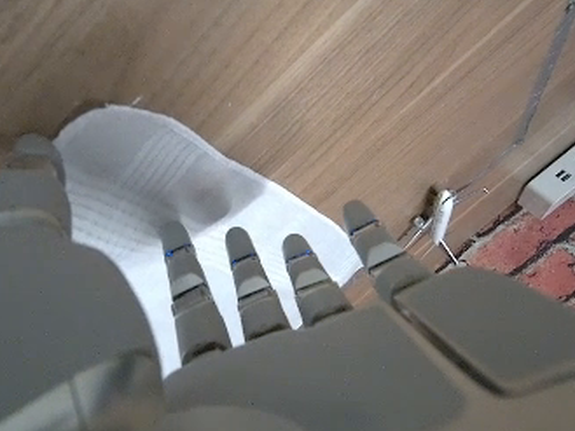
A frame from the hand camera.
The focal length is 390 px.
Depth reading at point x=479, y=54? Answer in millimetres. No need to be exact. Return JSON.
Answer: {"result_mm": 300}
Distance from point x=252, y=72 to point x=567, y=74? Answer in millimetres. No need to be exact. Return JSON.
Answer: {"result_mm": 392}
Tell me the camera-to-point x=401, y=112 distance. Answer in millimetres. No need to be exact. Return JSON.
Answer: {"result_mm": 285}
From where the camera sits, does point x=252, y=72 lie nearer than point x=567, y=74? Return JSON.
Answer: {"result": true}
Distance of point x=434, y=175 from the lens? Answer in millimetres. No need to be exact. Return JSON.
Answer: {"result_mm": 414}
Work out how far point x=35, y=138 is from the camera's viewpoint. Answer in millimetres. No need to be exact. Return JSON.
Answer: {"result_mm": 123}
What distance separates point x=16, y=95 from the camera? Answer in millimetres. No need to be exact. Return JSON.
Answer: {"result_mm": 115}
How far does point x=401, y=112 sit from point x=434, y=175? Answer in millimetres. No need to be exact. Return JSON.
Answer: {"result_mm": 147}
